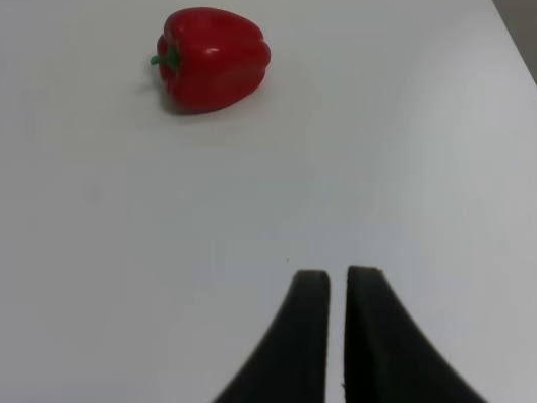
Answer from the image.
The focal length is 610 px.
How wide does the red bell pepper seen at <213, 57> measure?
9.0 centimetres.

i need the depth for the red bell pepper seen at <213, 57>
48.3 centimetres.

